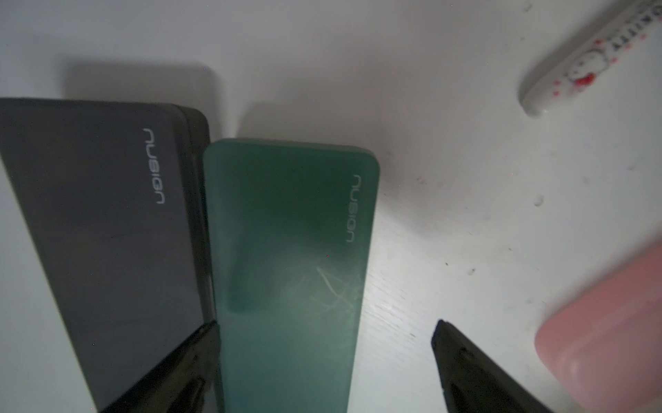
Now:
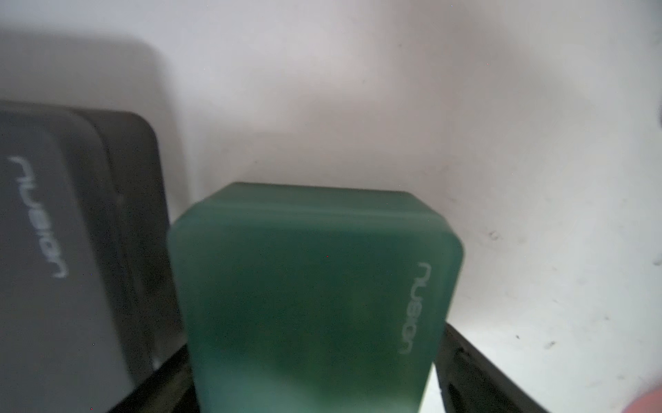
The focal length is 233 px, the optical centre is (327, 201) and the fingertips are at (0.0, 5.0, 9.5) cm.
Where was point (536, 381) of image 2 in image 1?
[466, 303]
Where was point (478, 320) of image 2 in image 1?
[417, 249]
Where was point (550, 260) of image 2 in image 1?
[461, 200]
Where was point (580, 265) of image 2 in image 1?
[483, 205]
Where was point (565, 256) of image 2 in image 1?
[471, 197]
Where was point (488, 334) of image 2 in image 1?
[424, 261]
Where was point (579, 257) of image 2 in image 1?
[480, 198]
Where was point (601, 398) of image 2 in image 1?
[517, 321]
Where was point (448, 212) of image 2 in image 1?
[387, 163]
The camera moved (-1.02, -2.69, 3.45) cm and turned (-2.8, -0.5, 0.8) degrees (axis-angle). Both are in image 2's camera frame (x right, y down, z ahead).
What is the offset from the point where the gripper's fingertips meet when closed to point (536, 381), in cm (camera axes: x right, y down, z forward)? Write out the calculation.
Same point in image 1: (466, 303)
Lens distortion: small
Corrected for the turn = (466, 303) rotated by (2.8, 0.5, -0.8) degrees = (467, 288)
Shift in y = 288 − 381 = -93 px
Pixels from centre = 288 − 201 = 87 px
Depth = (focal length × move down − pixels from centre × move ahead) ÷ shift = (233 × (-2.69) − 87 × 3.45) ÷ (-93) = (-626.77 − 300.15) ÷ (-93) = -926.92 ÷ (-93) = 10.0 cm
Right of the camera ≈ 9.0 cm
Down from the camera ≈ 7.2 cm
From the fingertips = (right, down, depth) − fingertips = (9.0, 7.2, 10.0) − (0.0, 5.0, 9.5) = (9.0, 2.2, 0.5) cm
If I closed now, would that point be between the fingertips? no
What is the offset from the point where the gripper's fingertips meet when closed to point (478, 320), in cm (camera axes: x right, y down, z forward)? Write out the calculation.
Same point in image 1: (417, 249)
Lens distortion: small
Corrected for the turn = (417, 249) rotated by (2.8, 0.5, -0.8) degrees = (419, 236)
Shift in y = 236 − 320 = -84 px
Pixels from centre = 236 − 201 = 35 px
Depth = (focal length × move down − pixels from centre × move ahead) ÷ shift = (233 × (-2.69) − 35 × 3.45) ÷ (-84) = (-626.77 − 120.75) ÷ (-84) = -747.52 ÷ (-84) = 8.9 cm
Right of the camera ≈ 5.8 cm
Down from the camera ≈ 4.3 cm
From the fingertips = (right, down, depth) − fingertips = (5.8, 4.3, 8.9) − (0.0, 5.0, 9.5) = (5.8, -0.7, -0.6) cm
If I closed now, would that point be between the fingertips? no
